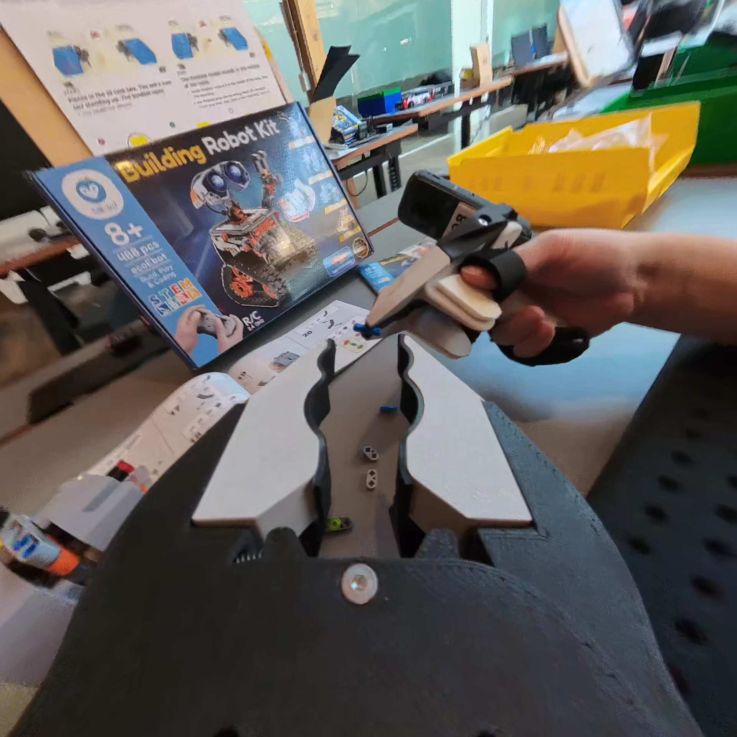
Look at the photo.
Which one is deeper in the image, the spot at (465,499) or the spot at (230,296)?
the spot at (230,296)

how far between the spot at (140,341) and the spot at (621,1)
263.3 in

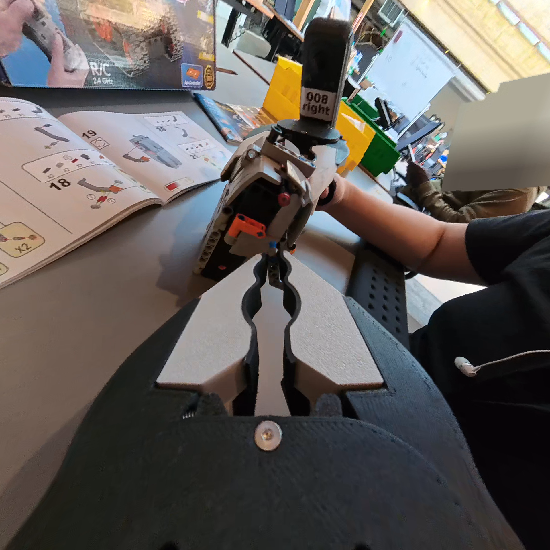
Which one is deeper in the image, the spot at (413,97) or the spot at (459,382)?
the spot at (413,97)

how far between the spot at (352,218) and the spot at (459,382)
9.9 in

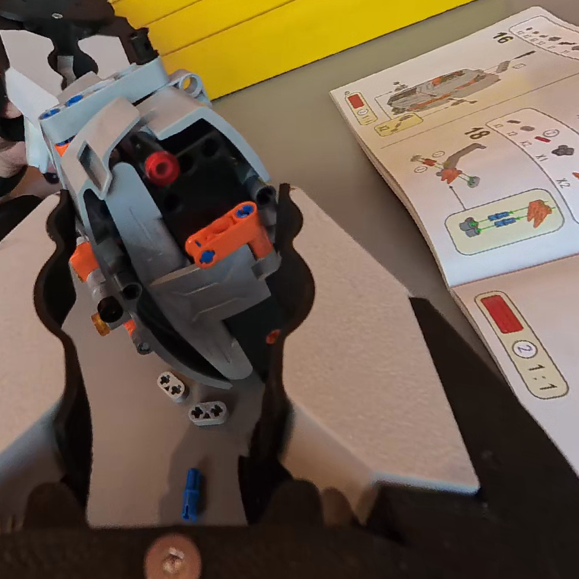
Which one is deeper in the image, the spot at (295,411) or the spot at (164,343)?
the spot at (164,343)

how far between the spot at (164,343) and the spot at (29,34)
7.3 in

